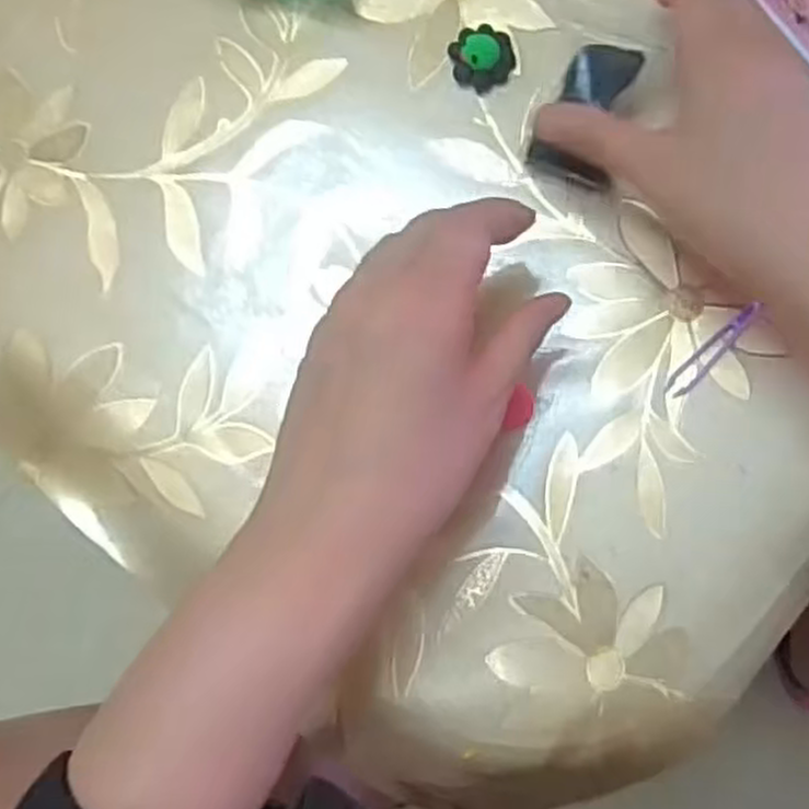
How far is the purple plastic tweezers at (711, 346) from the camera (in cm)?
39.0
